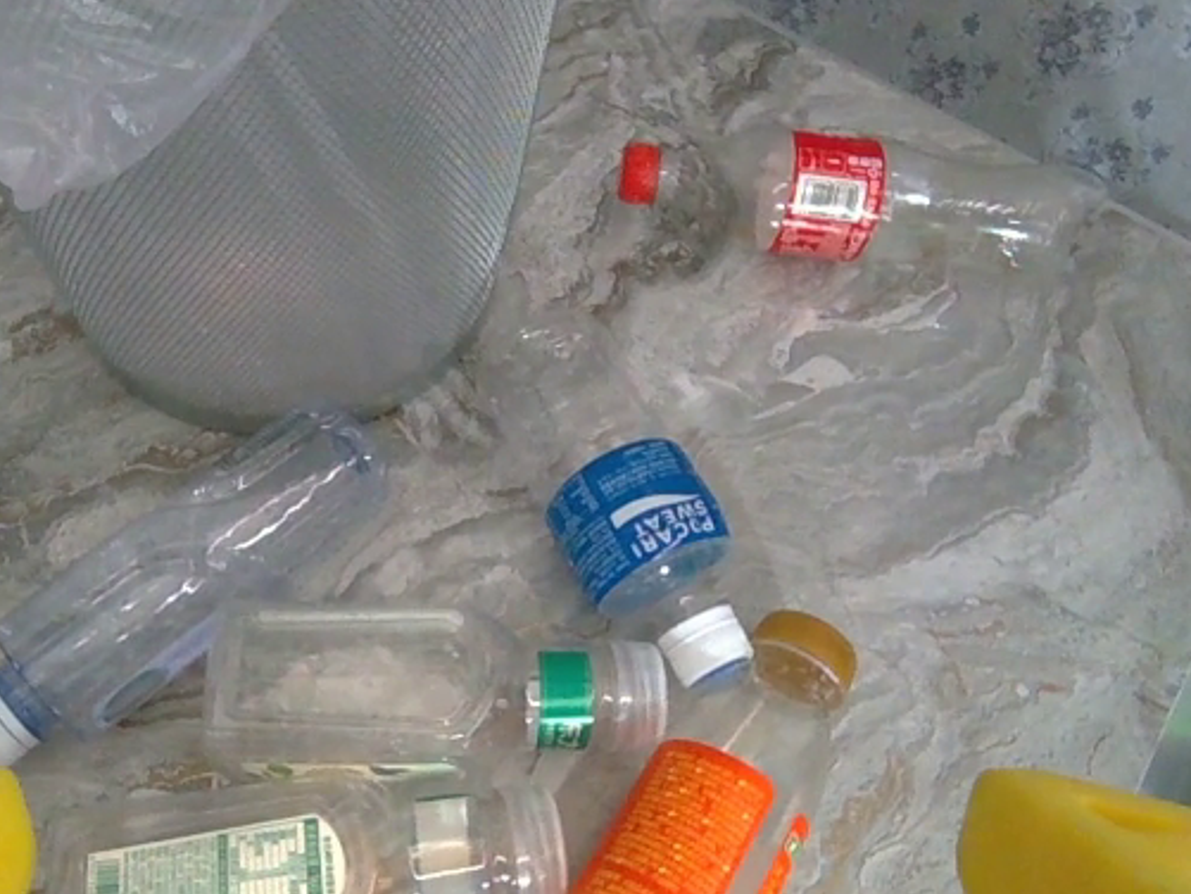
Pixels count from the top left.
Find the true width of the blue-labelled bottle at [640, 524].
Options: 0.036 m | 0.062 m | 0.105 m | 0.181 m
0.062 m
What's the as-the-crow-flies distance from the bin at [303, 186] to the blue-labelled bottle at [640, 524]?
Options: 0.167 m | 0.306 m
0.167 m
